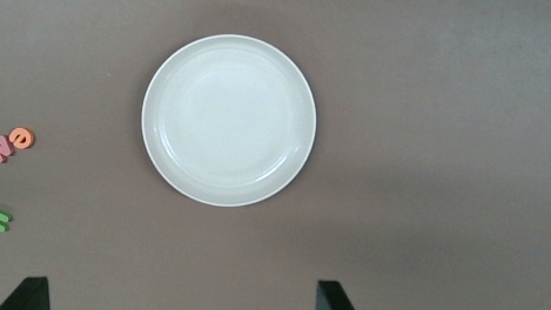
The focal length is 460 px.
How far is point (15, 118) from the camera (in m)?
0.551
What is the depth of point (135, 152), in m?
0.552
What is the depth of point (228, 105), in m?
0.535
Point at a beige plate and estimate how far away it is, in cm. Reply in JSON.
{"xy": [229, 119], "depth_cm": 53.8}
